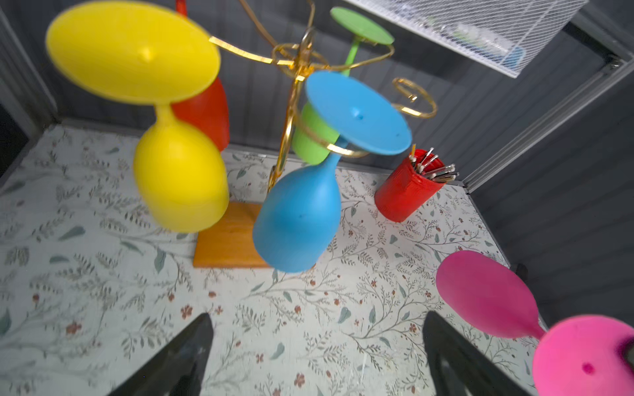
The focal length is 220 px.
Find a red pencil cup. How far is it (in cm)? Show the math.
Position in the image: (406, 190)
Endpoints: (388, 177), (421, 205)
Apparent span = √((421 - 388)² + (205 - 177)²) = 43 px
Physical span ≈ 9.9 cm
Depth = focal length × physical span / apparent span = 220 × 9.9 / 43 = 50.7 cm
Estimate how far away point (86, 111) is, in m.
0.463
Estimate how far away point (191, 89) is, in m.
0.120
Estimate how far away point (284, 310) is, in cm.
38.4
